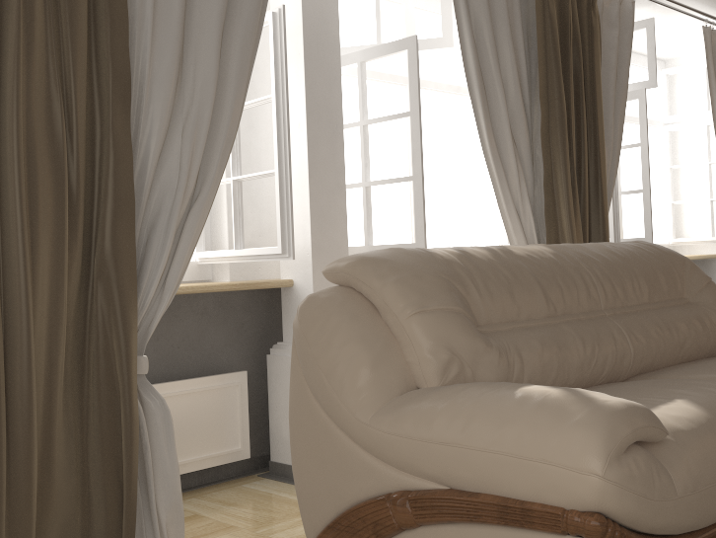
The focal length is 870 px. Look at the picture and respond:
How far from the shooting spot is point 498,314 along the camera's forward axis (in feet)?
8.08

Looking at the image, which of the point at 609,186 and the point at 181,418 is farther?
the point at 609,186

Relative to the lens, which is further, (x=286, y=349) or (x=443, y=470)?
(x=286, y=349)

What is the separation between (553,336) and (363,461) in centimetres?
72

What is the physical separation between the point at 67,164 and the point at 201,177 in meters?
0.49

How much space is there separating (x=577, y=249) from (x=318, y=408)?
3.94ft

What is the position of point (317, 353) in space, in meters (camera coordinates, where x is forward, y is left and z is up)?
(2.31, 0.11, -0.22)

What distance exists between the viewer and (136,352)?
2455 millimetres

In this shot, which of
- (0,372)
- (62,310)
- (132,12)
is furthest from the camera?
(132,12)

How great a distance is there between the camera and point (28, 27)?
2247 millimetres

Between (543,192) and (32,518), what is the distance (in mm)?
2645

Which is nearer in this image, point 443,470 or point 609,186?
point 443,470

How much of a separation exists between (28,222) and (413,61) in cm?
189

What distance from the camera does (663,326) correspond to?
2.95 m

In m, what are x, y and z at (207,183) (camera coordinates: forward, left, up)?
(2.72, 0.46, 0.27)

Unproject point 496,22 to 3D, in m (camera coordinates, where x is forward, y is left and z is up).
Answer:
(3.78, -0.61, 1.08)

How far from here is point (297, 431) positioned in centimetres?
237

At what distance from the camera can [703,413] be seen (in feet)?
6.96

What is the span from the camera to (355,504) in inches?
86.8

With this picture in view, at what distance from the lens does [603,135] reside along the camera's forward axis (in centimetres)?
414

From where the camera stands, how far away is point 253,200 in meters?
3.73

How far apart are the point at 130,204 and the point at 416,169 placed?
148 centimetres

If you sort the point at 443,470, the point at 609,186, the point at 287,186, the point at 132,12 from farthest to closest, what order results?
the point at 609,186 > the point at 287,186 > the point at 132,12 > the point at 443,470
